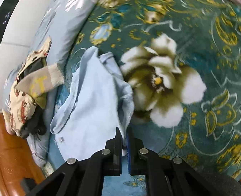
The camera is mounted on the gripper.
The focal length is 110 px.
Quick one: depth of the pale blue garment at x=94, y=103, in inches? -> 9.2 inches.
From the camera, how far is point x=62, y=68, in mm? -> 340 millimeters.
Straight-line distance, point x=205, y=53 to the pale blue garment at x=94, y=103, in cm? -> 23.5 centimeters.
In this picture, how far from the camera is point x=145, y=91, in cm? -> 18.3 centimeters.
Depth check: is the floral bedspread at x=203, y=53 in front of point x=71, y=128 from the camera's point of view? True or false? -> True.
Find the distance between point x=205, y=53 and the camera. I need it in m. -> 0.124 meters.
